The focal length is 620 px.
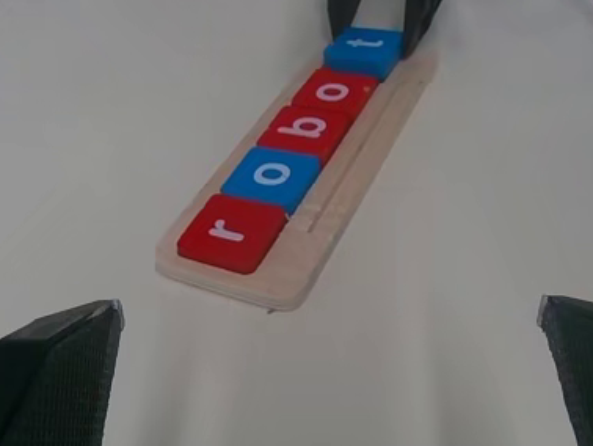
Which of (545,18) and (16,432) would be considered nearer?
(16,432)

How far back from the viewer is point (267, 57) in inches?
12.47

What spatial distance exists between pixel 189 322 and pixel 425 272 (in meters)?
0.081

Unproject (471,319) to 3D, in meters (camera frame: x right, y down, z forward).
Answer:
(0.054, 0.030, 0.193)

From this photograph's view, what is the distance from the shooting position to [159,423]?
0.587ft

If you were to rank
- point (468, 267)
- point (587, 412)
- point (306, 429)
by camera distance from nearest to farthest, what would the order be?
point (587, 412), point (306, 429), point (468, 267)

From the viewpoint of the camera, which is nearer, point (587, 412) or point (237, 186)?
point (587, 412)

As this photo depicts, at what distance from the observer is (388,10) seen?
340 millimetres

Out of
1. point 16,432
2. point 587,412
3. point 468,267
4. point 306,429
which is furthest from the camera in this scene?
point 468,267

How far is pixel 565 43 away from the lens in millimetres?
299

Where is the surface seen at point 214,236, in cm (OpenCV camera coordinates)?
(-3.0, 0.5, 22.5)

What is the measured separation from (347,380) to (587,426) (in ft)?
0.328

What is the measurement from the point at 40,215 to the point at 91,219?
2.4 cm

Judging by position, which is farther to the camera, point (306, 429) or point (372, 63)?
point (372, 63)

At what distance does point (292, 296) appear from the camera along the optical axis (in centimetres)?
20.5

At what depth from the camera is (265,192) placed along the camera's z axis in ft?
0.781

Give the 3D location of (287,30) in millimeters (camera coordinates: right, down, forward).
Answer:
(-5, -101, 333)

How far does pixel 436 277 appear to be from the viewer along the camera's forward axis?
0.206m

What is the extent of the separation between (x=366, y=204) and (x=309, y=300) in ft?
0.156

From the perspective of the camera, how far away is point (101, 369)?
0.092 meters

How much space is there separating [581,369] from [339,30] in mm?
259

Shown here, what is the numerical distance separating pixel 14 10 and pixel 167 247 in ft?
0.881

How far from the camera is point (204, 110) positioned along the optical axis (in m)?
0.291
